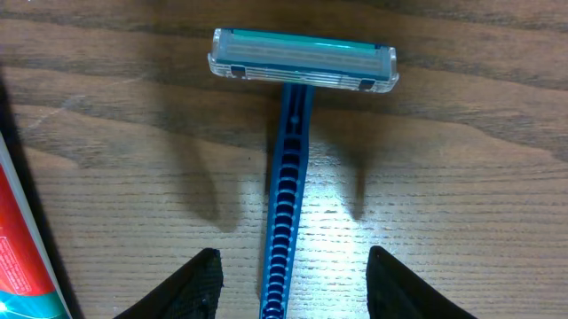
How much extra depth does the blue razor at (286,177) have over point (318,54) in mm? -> 22 millimetres
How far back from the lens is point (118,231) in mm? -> 108 millimetres
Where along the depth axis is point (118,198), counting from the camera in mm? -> 102 millimetres
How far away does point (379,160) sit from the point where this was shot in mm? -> 96 millimetres
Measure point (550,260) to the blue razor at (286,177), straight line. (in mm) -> 114 millimetres
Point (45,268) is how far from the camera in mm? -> 105 millimetres
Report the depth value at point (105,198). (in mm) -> 102 millimetres
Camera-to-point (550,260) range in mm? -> 114 millimetres
